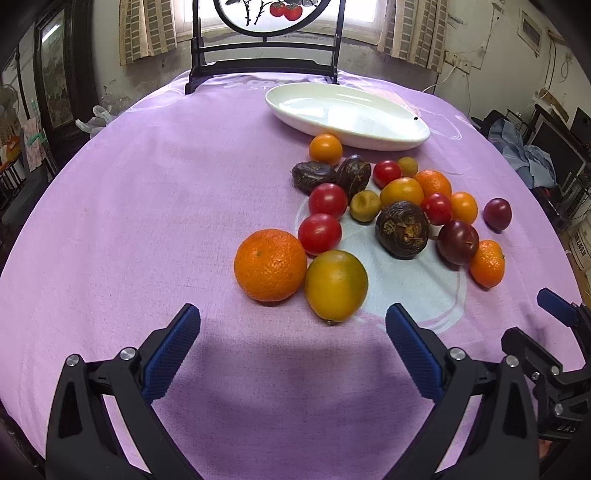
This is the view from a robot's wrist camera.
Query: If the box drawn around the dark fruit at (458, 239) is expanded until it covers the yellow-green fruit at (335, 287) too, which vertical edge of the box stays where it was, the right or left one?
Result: right
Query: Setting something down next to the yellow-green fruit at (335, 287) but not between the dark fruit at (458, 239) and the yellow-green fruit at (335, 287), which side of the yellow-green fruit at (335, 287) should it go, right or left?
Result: left
